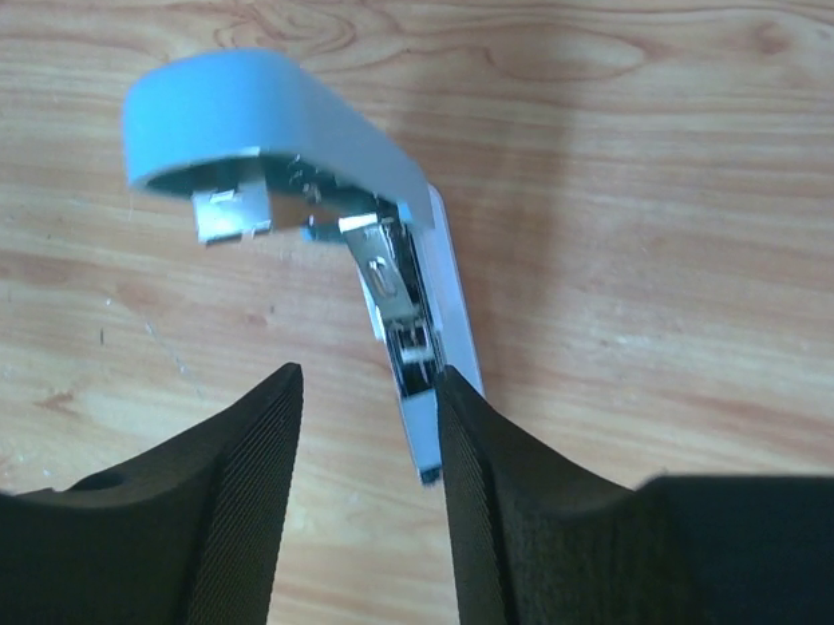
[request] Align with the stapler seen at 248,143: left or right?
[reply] Left.
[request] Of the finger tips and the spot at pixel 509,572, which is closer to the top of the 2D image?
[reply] The finger tips.
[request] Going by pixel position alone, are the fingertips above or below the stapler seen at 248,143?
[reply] Below.
